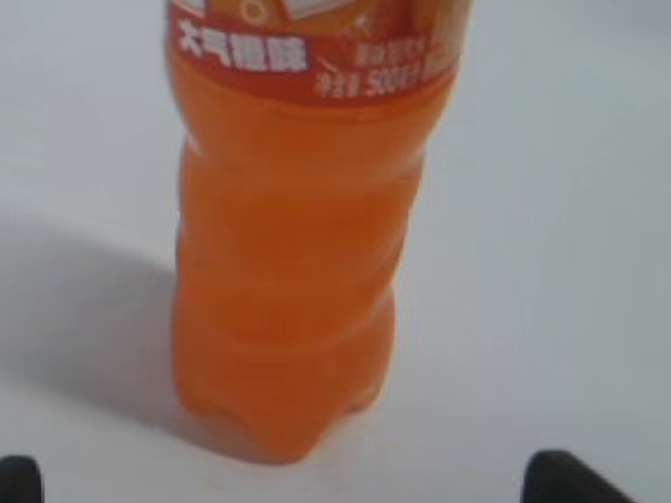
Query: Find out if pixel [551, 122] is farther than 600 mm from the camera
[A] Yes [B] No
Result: [B]
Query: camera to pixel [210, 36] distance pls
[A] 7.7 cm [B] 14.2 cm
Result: [B]
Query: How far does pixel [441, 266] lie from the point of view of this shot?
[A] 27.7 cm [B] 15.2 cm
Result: [A]
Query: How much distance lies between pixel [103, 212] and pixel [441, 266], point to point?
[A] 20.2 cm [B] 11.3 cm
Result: [B]
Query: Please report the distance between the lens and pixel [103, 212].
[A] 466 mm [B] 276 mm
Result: [B]
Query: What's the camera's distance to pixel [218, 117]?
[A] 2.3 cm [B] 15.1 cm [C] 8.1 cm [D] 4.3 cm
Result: [B]
